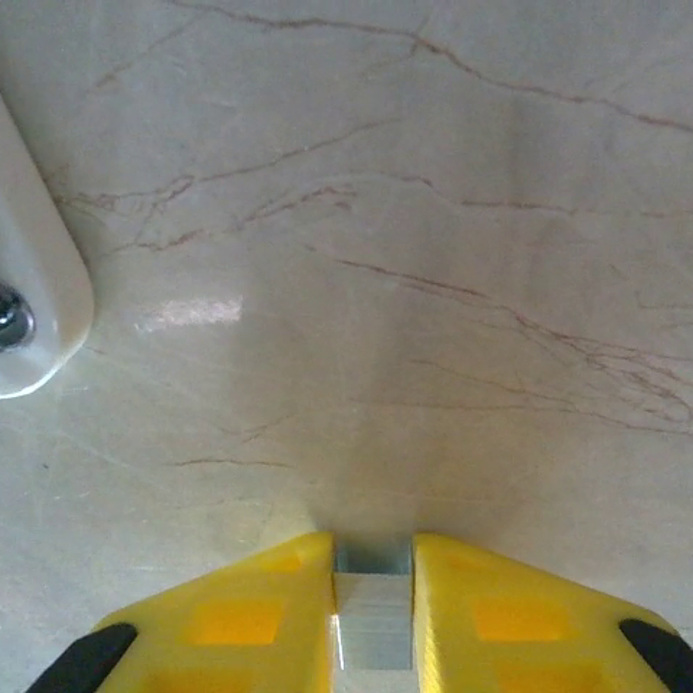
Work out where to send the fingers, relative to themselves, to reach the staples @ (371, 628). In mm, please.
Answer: 0 mm left / 13 mm down / 3 mm back
